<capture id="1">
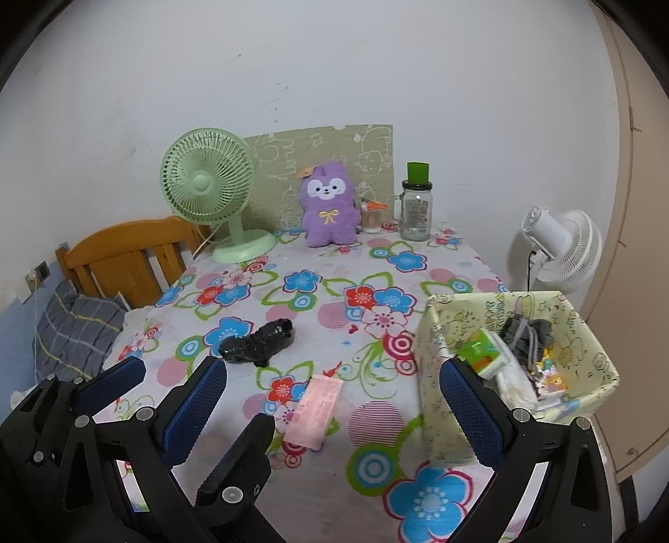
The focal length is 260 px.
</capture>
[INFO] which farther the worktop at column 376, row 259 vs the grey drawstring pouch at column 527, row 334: worktop
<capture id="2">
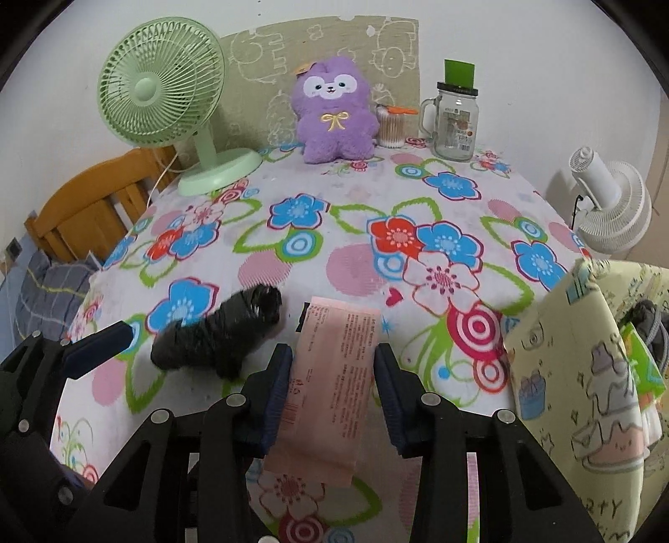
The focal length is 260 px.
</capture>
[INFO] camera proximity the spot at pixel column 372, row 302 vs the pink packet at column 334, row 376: pink packet at column 334, row 376
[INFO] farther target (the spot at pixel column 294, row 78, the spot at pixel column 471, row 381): spot at pixel column 294, row 78
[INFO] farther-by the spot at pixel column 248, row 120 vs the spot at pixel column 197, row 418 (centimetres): 37.4
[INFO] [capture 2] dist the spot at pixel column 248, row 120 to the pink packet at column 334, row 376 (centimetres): 54.5
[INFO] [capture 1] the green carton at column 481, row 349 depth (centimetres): 20.7
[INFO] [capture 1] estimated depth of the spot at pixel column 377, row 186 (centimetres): 66.4
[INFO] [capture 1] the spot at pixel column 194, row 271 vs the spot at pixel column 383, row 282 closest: spot at pixel column 383, row 282
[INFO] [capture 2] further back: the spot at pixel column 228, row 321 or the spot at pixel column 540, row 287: spot at pixel column 540, row 287
